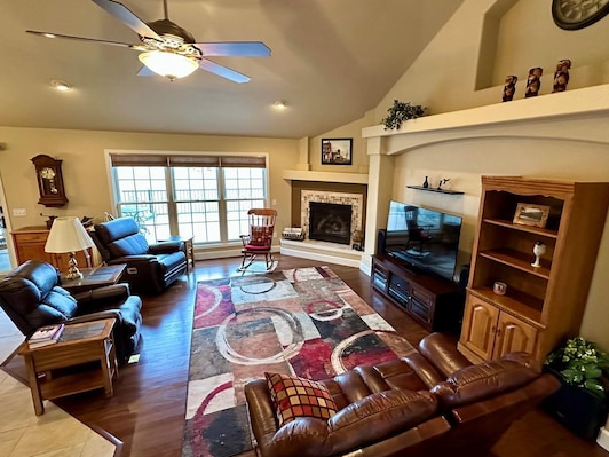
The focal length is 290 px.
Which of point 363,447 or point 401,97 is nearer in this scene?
point 363,447

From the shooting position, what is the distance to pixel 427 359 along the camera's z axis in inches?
84.5

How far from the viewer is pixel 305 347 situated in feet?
10.3

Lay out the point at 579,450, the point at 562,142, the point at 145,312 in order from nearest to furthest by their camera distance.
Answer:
the point at 579,450, the point at 562,142, the point at 145,312

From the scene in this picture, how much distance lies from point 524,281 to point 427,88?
8.67ft

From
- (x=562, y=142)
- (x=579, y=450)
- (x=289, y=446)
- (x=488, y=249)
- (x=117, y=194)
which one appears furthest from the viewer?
(x=117, y=194)

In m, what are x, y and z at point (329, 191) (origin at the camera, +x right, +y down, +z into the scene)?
(0.53, -0.76, 5.90)

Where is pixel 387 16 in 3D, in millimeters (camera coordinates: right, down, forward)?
(910, -2298, 3033)

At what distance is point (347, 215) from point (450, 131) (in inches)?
112

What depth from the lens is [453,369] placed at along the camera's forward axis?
1.95m

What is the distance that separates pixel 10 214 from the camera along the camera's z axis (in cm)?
495

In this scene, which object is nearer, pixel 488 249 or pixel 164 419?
pixel 164 419

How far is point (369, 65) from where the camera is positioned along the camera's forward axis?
12.5ft

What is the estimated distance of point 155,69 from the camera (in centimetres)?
204

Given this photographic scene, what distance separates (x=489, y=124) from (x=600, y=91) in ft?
3.16

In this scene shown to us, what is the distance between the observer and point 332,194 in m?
5.88

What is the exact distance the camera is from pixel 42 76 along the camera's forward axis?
360cm

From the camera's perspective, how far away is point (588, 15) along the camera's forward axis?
2.18 metres

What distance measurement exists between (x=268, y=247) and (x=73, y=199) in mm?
3358

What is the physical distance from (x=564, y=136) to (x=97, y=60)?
4690 mm

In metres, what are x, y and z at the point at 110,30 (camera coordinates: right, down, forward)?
(-1.88, -1.94, 2.92)

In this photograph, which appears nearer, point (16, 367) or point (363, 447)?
point (363, 447)

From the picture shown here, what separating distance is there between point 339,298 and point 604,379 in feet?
9.08
